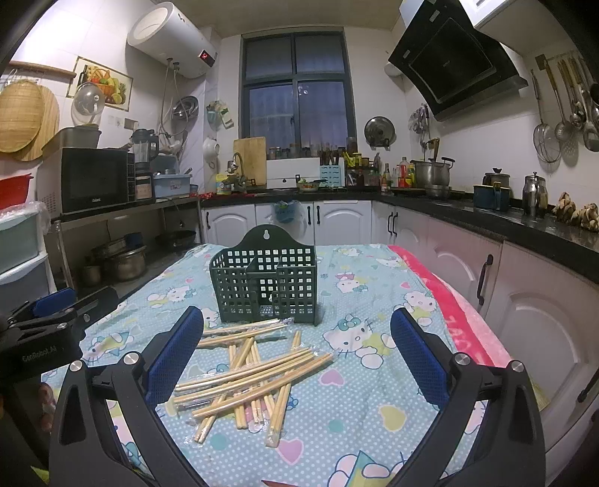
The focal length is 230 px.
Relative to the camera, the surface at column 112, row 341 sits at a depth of 11.1 in.
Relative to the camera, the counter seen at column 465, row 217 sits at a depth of 18.9 in.
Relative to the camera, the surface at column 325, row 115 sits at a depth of 79.2 in.
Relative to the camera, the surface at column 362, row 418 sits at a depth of 7.2 in.
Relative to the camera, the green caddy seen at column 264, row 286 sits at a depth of 15.0 in.
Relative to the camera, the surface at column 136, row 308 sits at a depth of 16.1 in.
